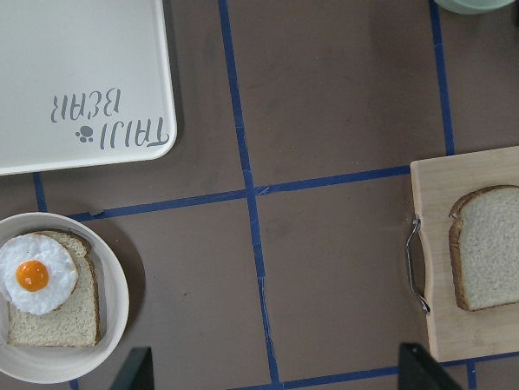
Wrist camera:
What lateral direction should the gripper take to retreat from the plate at column 39, row 365? Format: JSON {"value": "right"}
Left or right: which lateral move takes the gripper toward the bread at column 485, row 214? Format: JSON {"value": "right"}
In the image, does the egg-topped slice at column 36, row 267 appear up or down from the plate at column 39, row 365? Format: JSON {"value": "up"}
Toward the bread in the image: is the plate at column 39, row 365 moved up or down? Format: JSON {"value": "up"}
The egg-topped slice is the destination. Which way should the bread be pushed: left or right? Format: JSON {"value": "left"}
